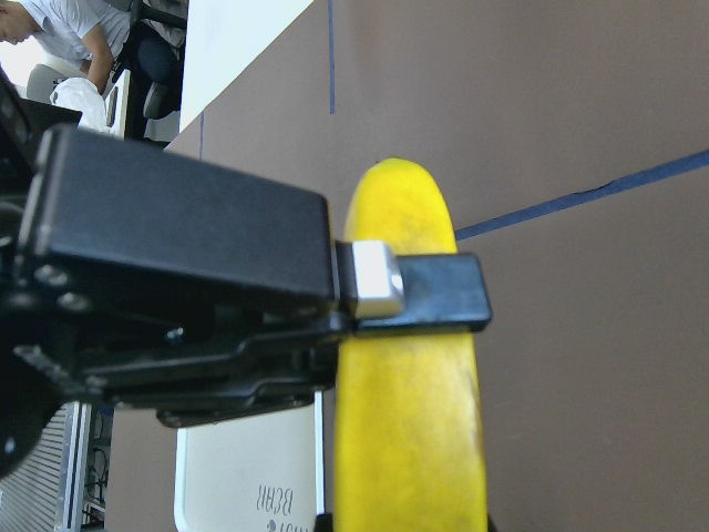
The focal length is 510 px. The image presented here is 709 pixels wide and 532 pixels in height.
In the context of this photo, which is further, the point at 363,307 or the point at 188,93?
the point at 188,93

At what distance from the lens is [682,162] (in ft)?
1.060

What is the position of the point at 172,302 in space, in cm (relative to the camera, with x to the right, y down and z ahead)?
(-4.0, 0.8, 11.1)

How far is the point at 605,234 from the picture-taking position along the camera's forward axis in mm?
355

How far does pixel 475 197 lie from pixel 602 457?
0.222 m

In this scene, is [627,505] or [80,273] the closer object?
[80,273]

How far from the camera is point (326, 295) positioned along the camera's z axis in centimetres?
11.1

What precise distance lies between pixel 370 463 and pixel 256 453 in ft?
1.925

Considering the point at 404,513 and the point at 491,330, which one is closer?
the point at 404,513

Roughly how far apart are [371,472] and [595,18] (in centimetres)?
39.6

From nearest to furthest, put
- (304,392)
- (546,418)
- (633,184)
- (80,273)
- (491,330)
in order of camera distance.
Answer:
(80,273), (304,392), (633,184), (546,418), (491,330)

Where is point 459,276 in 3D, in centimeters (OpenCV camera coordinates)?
(2.7, 0.3, 13.2)

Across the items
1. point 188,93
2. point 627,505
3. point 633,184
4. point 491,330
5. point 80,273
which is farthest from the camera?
point 188,93

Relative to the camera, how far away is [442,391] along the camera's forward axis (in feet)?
0.397

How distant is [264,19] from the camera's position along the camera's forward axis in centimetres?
95.7

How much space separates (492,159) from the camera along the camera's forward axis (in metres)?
0.437

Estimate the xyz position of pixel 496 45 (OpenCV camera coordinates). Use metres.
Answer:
(0.124, -0.193, 0.452)

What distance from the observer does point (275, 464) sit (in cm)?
61.6

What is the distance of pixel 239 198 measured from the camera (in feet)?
0.346

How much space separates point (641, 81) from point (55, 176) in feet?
1.236

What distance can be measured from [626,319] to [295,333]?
0.943ft

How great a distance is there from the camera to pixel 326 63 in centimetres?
66.5

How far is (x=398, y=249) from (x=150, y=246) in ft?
0.206
